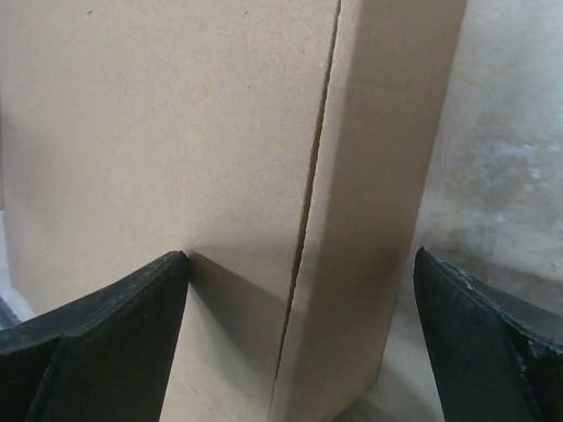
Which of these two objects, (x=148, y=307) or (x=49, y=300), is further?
(x=49, y=300)

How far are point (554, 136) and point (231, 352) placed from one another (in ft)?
0.40

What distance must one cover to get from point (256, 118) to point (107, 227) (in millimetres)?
103

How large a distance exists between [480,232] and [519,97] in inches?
1.75

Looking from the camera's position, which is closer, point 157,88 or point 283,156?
point 283,156

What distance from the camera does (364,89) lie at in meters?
0.11

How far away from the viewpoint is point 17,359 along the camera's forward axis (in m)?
0.06

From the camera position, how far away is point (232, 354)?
0.14m

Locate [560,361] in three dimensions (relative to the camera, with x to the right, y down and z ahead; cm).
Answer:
(4.3, 2.3, 6.3)

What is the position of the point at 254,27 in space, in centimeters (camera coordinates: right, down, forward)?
(-0.7, -5.0, 11.6)

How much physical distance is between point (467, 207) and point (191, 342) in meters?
0.11

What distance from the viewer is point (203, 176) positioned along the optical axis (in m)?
0.14

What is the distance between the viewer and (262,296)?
0.13 metres

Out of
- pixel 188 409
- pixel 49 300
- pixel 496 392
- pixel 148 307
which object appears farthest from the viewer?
pixel 49 300

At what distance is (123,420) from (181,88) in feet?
0.32

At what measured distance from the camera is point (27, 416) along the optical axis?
0.07 metres

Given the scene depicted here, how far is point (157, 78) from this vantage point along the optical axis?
0.15 m

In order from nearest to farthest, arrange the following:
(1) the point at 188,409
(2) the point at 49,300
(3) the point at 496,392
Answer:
(3) the point at 496,392 → (1) the point at 188,409 → (2) the point at 49,300

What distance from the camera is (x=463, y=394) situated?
0.10 m

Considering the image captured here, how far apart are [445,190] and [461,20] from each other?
2.22 inches

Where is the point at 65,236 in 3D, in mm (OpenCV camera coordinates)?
(-109, 13, 223)

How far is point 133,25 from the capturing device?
0.511 ft

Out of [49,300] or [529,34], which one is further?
[49,300]
